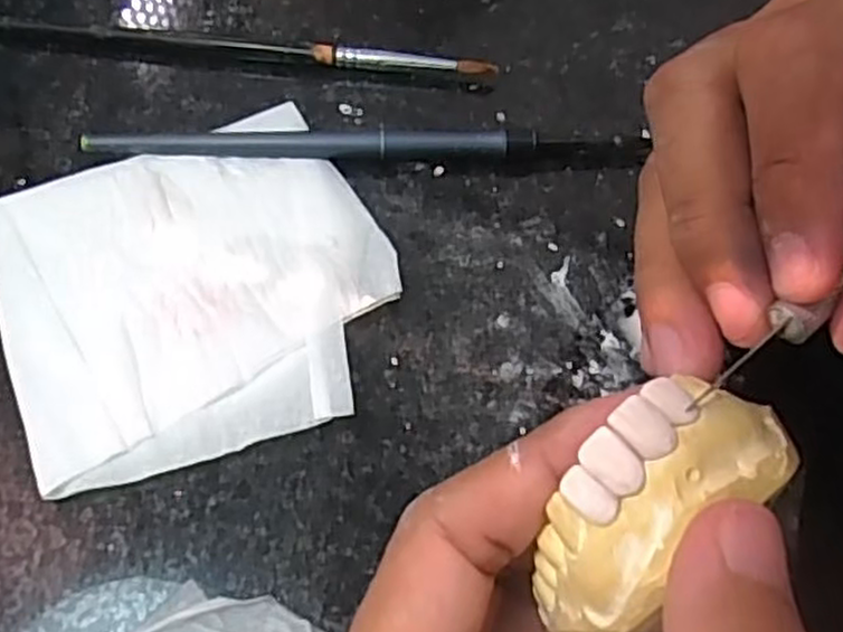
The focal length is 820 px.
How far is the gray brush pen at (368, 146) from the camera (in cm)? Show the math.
Opposite edges: (81, 143), (650, 143)
Actual span across the line of sight ≈ 16.7 cm
Apparent span = 650 - 81 = 569 px
Depth = focal length * actual span / apparent span = 820 * 16.7 / 569 = 24.1 cm
